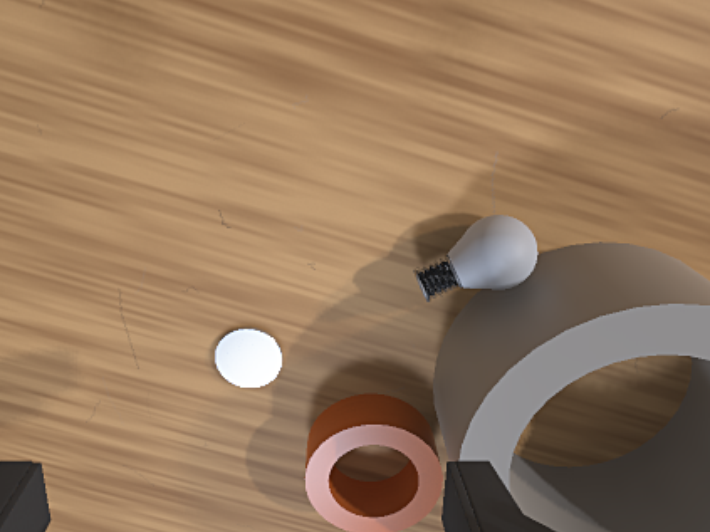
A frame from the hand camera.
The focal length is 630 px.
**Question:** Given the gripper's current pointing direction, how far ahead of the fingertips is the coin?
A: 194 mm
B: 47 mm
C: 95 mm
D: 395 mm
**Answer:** C

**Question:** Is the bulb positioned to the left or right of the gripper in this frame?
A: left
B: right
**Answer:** B

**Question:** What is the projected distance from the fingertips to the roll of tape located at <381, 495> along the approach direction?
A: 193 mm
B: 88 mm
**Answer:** B

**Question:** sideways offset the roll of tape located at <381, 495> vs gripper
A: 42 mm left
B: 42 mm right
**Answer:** B

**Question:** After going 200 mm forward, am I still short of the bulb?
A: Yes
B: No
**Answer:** B

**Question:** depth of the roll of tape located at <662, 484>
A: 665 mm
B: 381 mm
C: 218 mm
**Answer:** C

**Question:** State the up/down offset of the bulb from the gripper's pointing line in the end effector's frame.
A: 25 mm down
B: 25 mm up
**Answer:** B

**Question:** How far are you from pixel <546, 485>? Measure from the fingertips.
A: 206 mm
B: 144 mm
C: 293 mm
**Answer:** B

